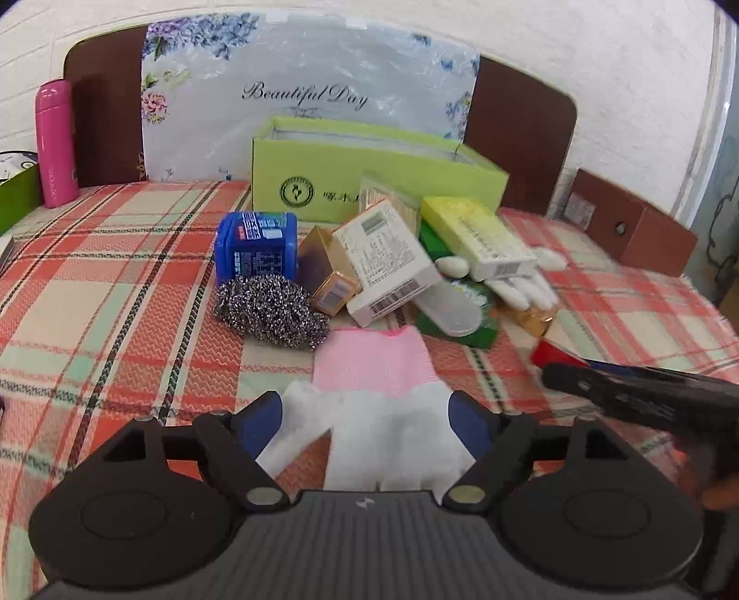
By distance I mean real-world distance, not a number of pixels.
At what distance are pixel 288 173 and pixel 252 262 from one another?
0.142 meters

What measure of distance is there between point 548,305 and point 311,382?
199mm

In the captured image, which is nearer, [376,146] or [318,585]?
[318,585]

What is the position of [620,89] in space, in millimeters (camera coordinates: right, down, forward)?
(503, -439, 423)

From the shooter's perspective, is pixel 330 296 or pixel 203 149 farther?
pixel 203 149

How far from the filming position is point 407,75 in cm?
39.3

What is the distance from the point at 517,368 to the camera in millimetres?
237

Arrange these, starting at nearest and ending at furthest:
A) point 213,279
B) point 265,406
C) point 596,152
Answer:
point 265,406 < point 213,279 < point 596,152

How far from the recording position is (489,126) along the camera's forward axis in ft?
1.486

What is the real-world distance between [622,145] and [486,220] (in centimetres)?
52.6

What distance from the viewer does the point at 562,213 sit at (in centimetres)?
57.5

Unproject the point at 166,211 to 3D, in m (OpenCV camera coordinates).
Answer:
(-0.227, -0.116, 0.334)

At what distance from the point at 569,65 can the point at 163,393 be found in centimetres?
71.0

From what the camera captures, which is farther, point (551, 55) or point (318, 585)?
point (551, 55)

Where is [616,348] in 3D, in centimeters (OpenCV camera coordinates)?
(26.0, 3.7, 28.4)

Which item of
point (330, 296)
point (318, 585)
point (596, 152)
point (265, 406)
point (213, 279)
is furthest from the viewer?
point (596, 152)

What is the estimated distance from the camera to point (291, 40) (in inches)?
13.34

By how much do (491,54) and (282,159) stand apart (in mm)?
384

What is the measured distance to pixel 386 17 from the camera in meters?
0.349

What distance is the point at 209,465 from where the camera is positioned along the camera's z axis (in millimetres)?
74

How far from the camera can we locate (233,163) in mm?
439

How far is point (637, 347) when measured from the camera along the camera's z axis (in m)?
0.293

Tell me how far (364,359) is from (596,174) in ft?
2.137
